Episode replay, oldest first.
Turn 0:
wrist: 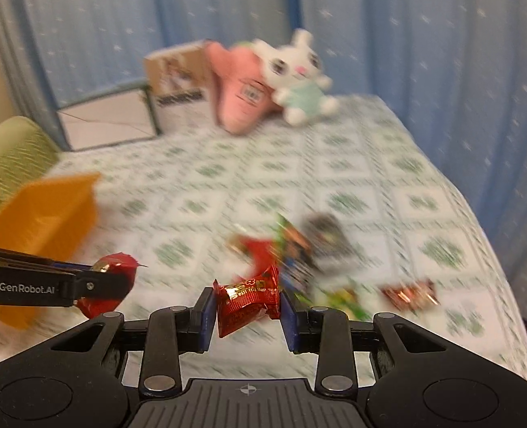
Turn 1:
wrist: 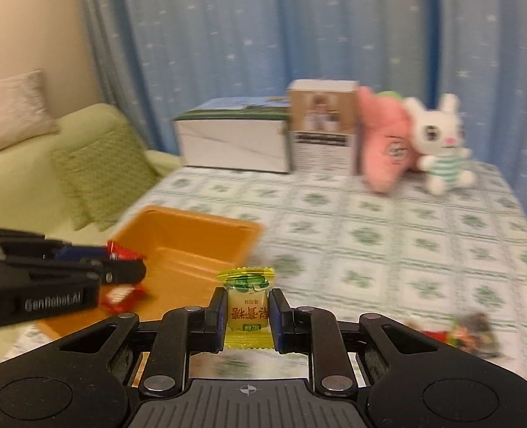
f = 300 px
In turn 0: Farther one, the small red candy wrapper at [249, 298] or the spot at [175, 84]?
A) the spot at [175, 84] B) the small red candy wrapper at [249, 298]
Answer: A
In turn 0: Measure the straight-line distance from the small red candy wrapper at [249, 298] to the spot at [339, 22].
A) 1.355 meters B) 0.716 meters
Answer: B
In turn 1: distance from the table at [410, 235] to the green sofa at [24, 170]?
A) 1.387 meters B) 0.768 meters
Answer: A
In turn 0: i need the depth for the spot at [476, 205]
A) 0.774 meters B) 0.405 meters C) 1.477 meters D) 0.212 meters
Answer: A
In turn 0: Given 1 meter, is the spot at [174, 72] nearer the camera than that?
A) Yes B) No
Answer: A
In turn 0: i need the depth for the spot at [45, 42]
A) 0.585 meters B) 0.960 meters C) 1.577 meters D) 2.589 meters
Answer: B
